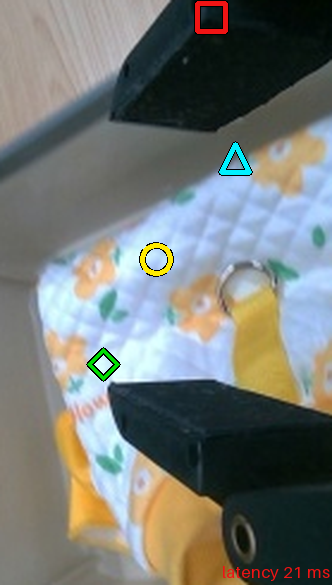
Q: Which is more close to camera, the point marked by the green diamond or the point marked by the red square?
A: The point marked by the red square is closer.
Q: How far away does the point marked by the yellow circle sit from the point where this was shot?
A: About 21.3 centimeters.
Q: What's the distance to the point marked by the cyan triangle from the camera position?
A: Roughly 23.1 centimeters.
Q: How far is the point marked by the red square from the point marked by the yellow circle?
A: Roughly 14.6 centimeters in a straight line.
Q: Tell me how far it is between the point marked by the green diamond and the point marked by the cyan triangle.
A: Somewhere around 10.7 centimeters.
